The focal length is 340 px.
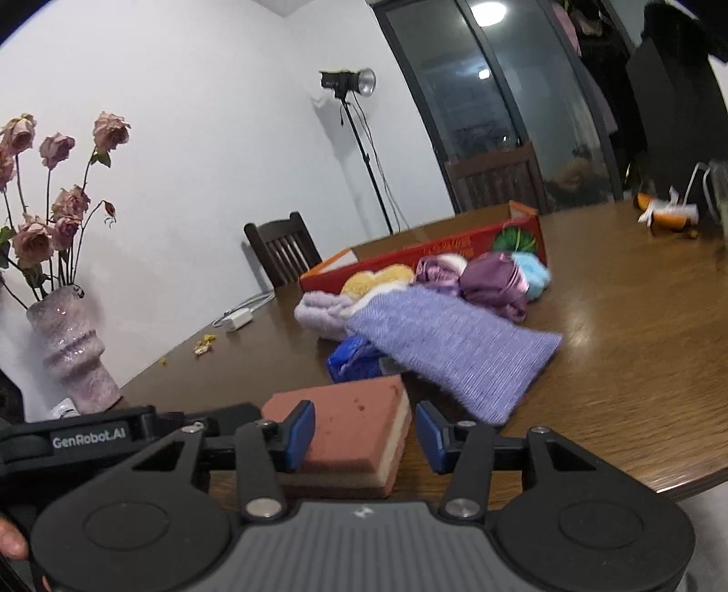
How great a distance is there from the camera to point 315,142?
5.859 ft

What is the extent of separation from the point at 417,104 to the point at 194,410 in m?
2.179

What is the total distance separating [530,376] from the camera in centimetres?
19.2

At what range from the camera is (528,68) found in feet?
4.933

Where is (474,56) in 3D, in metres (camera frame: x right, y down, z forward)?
(0.708, -1.775, 1.587)

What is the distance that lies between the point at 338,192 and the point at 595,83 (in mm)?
2360

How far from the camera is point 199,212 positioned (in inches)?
36.15

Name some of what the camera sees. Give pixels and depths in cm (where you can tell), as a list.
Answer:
- light purple knit cloth (451, 351): 20.4 cm
- red box (428, 255)

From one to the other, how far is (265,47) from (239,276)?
149.8cm

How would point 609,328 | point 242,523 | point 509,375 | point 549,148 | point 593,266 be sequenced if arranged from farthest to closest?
point 549,148
point 593,266
point 609,328
point 509,375
point 242,523

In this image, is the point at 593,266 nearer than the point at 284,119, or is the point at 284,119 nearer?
the point at 593,266

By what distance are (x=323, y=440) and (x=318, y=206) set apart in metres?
1.674

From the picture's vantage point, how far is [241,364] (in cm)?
44.8

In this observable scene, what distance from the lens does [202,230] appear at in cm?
92.6

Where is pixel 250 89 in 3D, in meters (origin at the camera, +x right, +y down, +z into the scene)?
(-0.548, -1.126, 1.233)

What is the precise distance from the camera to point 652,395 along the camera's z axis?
0.451ft

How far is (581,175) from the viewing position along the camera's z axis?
5.663 feet

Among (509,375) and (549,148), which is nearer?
(509,375)
